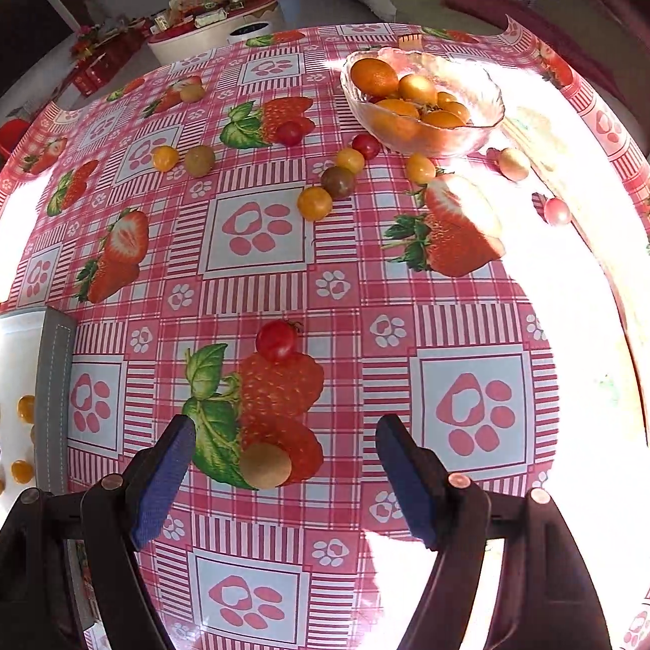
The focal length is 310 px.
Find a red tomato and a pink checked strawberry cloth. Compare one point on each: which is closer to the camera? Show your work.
Red tomato: pixel (276, 340), depth ≈ 15.7 cm
Pink checked strawberry cloth: pixel (262, 234), depth ≈ 19.3 cm
Depths: 15.7 < 19.3
Closer: red tomato
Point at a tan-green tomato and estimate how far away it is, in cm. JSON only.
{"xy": [265, 466], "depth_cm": 14.0}
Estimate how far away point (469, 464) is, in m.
0.133
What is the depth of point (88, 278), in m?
0.225
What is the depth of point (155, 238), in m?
0.215
